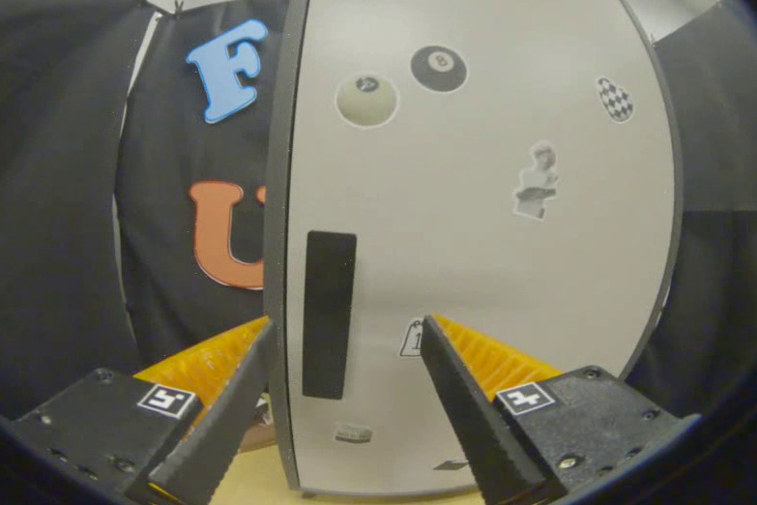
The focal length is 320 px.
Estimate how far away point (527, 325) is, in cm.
20.6
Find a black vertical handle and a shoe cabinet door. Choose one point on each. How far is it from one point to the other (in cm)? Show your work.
Black vertical handle: at (329, 314), depth ≈ 22.9 cm
Shoe cabinet door: at (485, 232), depth ≈ 21.2 cm
Offset across the image ≈ 13.5 cm
Depth offset = 22.9 − 21.2 = 1.7 cm
Distance = √(offset across the image² + depth offset²) = √(13.5² + 1.7²) = 13.6 cm
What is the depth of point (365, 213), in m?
0.227
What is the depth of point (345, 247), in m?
0.228
